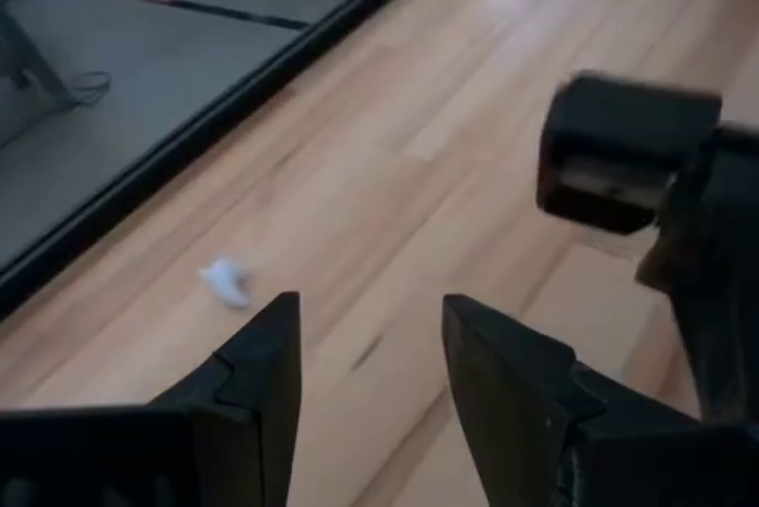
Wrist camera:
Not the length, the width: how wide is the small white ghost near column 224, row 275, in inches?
0.8 in
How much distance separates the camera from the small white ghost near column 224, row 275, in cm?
28.1 cm
